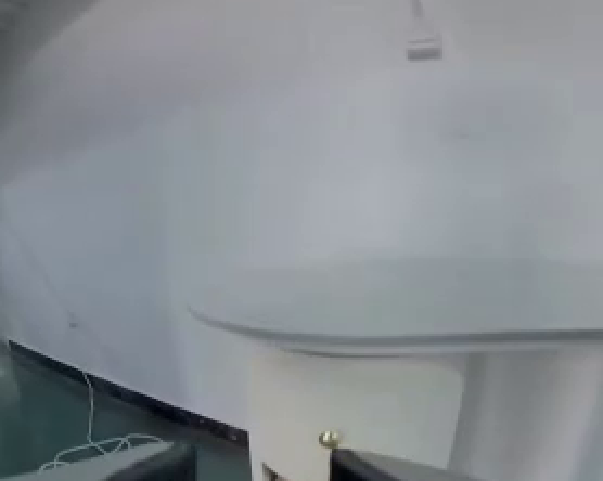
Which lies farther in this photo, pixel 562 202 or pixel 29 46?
pixel 29 46

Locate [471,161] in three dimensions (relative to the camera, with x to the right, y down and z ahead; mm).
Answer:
(427, -205, 794)

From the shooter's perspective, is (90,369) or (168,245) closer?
(168,245)

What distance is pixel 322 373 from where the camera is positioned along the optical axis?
0.382 m

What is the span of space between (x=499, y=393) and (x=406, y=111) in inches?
30.96

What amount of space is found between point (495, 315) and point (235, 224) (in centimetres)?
84.9

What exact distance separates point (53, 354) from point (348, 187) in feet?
6.745

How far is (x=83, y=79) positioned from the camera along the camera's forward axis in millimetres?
1361

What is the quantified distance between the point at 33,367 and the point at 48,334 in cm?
33.6

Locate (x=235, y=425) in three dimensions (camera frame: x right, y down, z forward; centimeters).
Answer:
(-24.7, 71.3, 112.0)

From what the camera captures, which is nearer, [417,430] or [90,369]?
[417,430]

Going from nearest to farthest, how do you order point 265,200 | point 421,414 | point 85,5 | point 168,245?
point 421,414
point 265,200
point 168,245
point 85,5

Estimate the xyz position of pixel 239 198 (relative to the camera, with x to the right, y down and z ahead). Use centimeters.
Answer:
(-19.8, -13.9, 105.5)

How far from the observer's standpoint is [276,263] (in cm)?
101.6

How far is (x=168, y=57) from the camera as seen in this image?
1144mm

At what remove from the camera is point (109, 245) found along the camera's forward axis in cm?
133.3

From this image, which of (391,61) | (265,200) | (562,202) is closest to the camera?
(562,202)

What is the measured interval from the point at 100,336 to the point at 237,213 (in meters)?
1.045

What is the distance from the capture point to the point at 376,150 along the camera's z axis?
2.902 feet

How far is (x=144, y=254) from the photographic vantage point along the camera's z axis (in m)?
1.245

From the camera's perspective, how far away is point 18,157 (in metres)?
1.691

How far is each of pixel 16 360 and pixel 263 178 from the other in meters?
2.339

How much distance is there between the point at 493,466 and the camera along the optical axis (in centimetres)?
76.6
